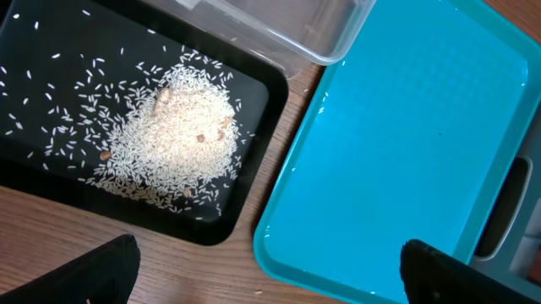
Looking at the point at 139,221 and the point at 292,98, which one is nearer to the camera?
the point at 139,221

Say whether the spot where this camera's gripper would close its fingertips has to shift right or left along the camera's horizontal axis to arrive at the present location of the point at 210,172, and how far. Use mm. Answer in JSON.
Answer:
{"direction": "left", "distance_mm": 65}

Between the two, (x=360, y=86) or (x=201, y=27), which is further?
(x=360, y=86)

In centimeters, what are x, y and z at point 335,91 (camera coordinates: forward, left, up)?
(32.4, -7.5, 7.3)

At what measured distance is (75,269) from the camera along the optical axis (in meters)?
0.067

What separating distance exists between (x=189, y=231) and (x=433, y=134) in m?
0.328

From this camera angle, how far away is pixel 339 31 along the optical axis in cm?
22.4

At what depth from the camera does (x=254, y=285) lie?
0.325 meters

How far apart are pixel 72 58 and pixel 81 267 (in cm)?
26.2

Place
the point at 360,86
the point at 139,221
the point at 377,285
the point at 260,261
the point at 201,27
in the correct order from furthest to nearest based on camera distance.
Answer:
the point at 377,285
the point at 360,86
the point at 260,261
the point at 139,221
the point at 201,27

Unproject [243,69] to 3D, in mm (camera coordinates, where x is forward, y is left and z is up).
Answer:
(291, 30, 88)

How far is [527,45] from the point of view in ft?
1.213

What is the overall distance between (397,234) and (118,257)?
0.360m

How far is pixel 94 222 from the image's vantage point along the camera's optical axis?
10.91 inches

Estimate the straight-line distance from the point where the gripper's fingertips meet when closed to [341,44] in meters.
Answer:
0.177

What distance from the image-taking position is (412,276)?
0.089 m

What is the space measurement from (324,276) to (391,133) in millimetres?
199

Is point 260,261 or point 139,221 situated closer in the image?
point 139,221

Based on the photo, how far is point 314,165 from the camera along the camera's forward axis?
326 millimetres

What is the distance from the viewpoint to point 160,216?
0.289 meters

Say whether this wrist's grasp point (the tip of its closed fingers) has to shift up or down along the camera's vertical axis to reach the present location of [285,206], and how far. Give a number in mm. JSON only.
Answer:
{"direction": "down", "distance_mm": 29}

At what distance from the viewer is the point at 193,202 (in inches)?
11.67

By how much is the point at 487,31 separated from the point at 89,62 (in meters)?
0.485

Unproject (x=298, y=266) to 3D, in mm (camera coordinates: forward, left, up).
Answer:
(334, -33, -138)

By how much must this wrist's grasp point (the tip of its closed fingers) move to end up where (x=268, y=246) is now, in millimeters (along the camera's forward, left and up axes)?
(227, 3, -76)

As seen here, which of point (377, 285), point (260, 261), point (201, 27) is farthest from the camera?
point (377, 285)

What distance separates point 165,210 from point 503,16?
1.576 feet
